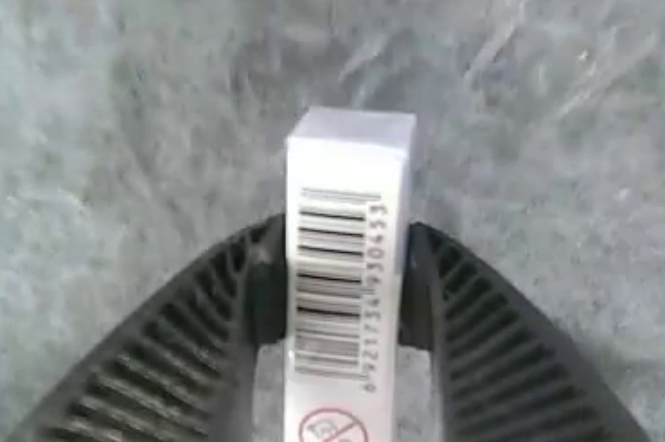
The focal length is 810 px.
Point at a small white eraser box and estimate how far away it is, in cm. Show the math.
Position in the image: (345, 220)
Edge pixels: (286, 313), (397, 321)
Size in the image = √((397 - 286)² + (321 - 313)²) = 111 px
Actual size ≈ 1.7 cm
Depth = focal length × actual size / size in the image = 810 × 1.7 / 111 = 12.4 cm
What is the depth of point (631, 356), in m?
0.257
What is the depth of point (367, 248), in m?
0.122
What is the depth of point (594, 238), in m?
0.258
